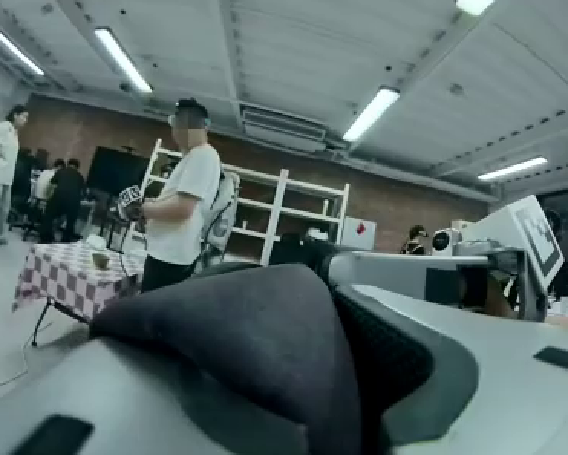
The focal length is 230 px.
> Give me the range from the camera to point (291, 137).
346.4 cm
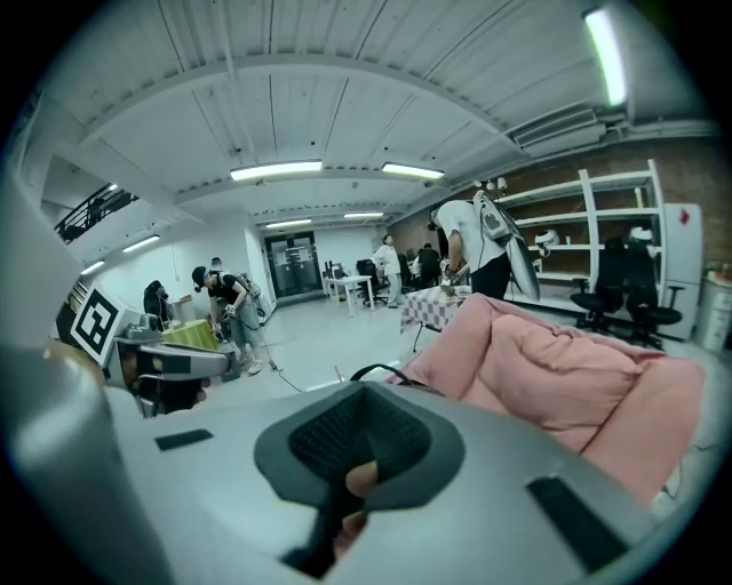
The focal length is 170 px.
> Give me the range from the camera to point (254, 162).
197.4 cm
